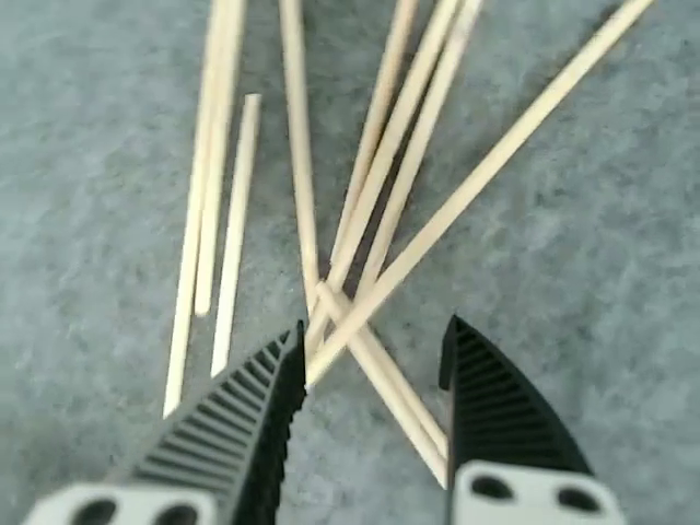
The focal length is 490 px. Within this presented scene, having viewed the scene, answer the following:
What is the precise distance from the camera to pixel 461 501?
71 mm

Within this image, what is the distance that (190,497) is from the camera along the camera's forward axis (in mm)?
73

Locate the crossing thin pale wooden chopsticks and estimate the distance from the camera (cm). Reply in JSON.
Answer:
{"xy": [481, 183], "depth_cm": 16.4}

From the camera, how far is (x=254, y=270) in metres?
0.188

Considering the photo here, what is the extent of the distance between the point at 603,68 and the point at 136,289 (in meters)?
0.186

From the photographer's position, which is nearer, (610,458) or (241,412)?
(241,412)

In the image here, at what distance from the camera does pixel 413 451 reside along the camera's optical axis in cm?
18.1

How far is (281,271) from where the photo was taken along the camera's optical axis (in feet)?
0.609

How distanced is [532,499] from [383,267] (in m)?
0.112

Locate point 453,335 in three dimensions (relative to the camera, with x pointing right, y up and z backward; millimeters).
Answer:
(26, -18, -120)

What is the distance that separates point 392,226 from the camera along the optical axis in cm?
17.5

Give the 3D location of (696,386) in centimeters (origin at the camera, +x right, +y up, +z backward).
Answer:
(11.4, -4.0, -16.2)

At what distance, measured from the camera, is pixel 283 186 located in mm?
183

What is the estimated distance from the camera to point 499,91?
0.165 m

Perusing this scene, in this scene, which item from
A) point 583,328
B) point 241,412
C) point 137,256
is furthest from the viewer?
point 137,256

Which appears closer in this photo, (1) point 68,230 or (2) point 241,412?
(2) point 241,412

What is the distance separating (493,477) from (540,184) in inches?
4.51

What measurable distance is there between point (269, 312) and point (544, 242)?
10.1 centimetres
